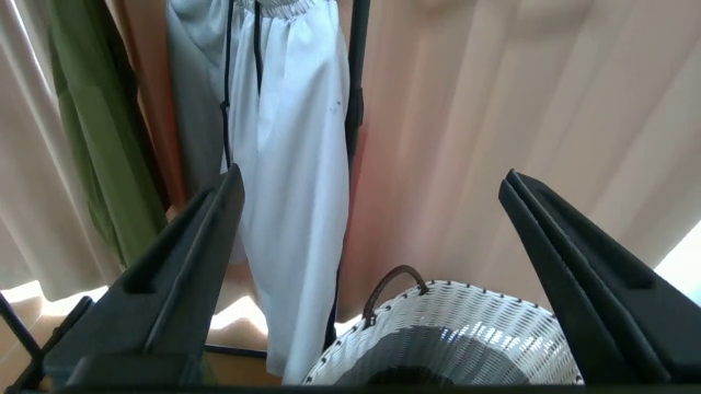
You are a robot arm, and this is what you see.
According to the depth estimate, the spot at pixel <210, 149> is 0.68 m from the camera.
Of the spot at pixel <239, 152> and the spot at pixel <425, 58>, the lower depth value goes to the spot at pixel <239, 152>.
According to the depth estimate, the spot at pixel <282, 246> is 0.47 m from the camera.
